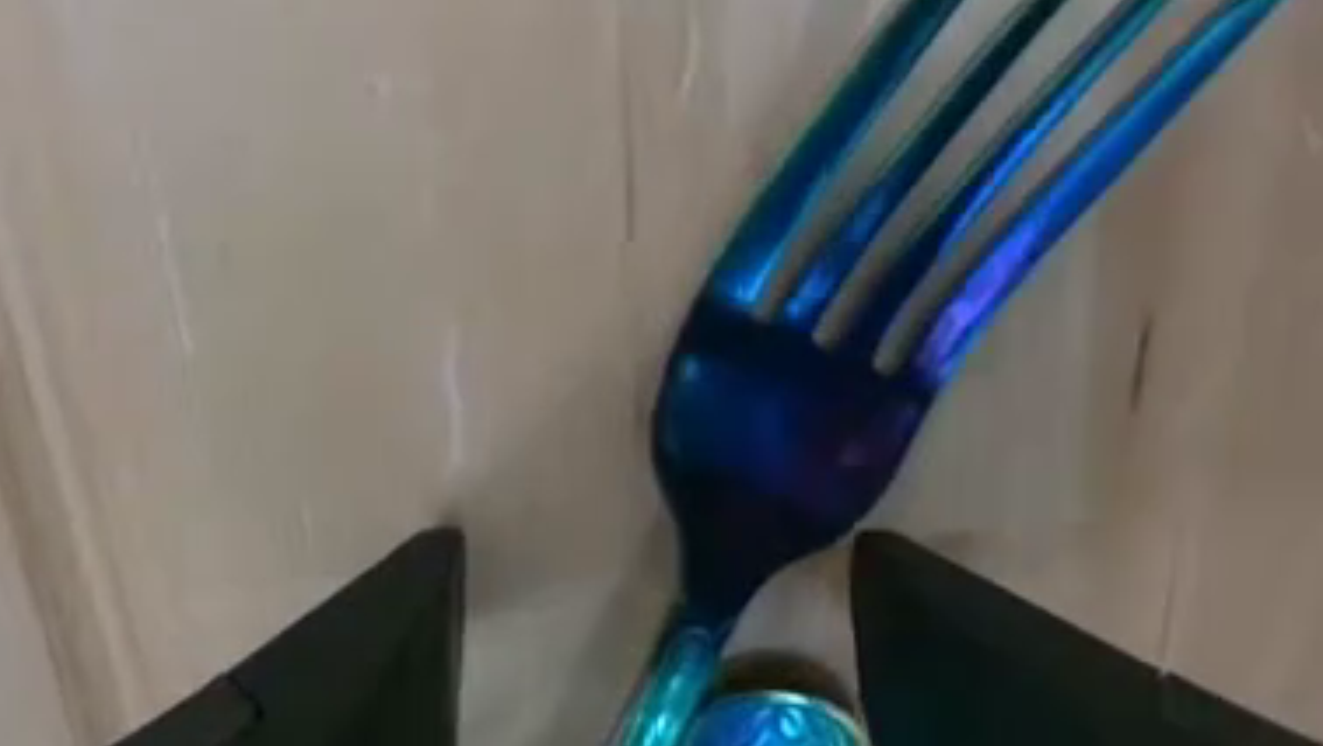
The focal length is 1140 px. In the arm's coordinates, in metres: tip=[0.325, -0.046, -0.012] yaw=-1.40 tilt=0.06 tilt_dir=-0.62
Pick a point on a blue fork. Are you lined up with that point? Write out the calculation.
Blue fork: at (799, 390)
Going straight down, the gripper lands at: (660, 576)
Offset right in the image ≈ 0.011 m
Offset up in the image ≈ 0.020 m
Image right, in the arm's axes = (cos(yaw), sin(yaw)) = (cos(-1.40), sin(-1.40)) = (0.170, -0.985)
Image up, in the arm's axes = (-sin(yaw), cos(yaw)) = (0.985, 0.170)
Move = offset right * image right + offset up * image up = 0.011 * (0.170, -0.985) + 0.020 * (0.985, 0.170) = (0.022, -0.007) m
New position = tip + move = (0.325, -0.046) + (0.022, -0.007) = (0.347, -0.053) m
Length of the move = sqrt(0.022^2 + (-0.007)^2) = 0.023 m
Lined up (within 0.02 m)? 0.023 >= 0.02, so no
